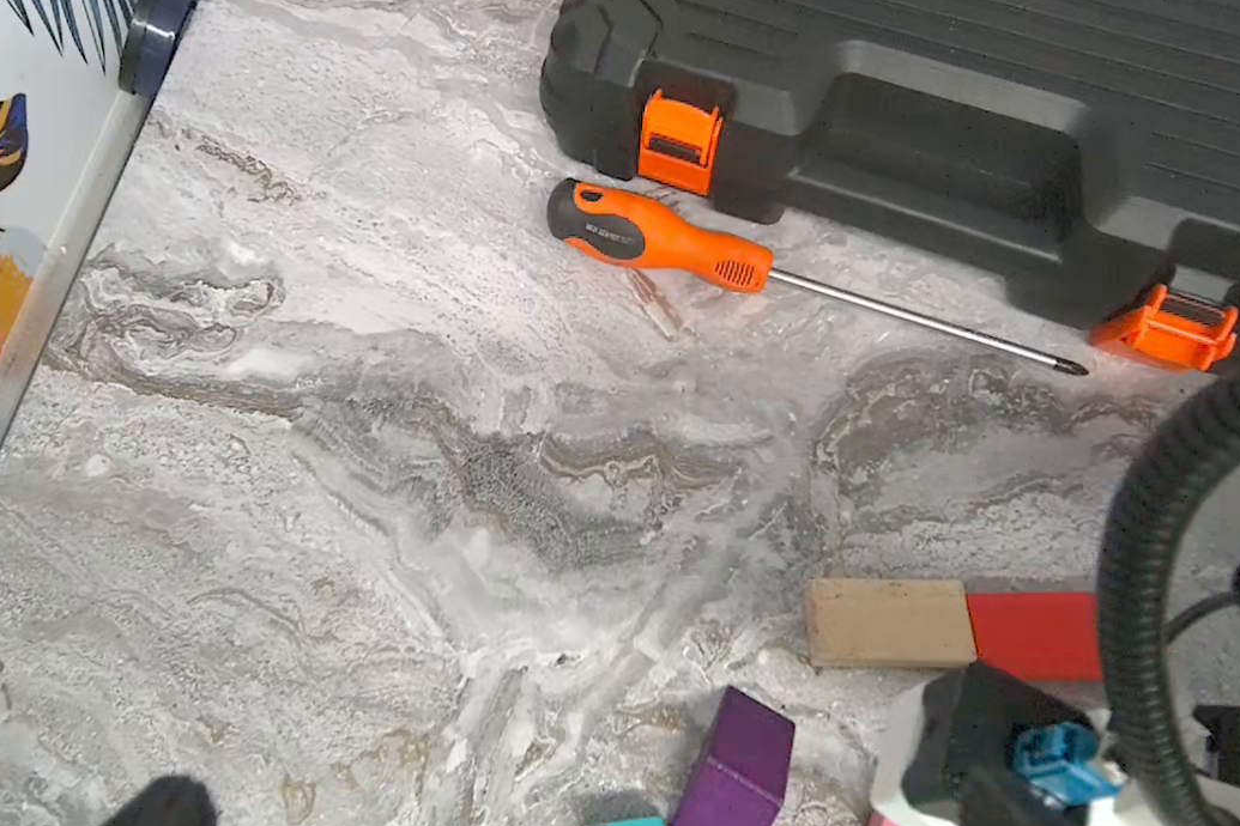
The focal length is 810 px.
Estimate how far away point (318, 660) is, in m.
0.325
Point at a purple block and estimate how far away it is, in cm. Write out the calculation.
Location: (736, 794)
Opposite edges: (694, 772), (780, 807)
Size in the image = sqrt((780 - 694)^2 + (807 - 772)^2) = 93 px
Real size ≈ 3.1 cm
Distance = focal length * real size / size in the image = 810 * 3.1 / 93 = 27.0 cm
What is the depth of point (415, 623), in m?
0.330
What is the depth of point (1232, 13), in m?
0.360
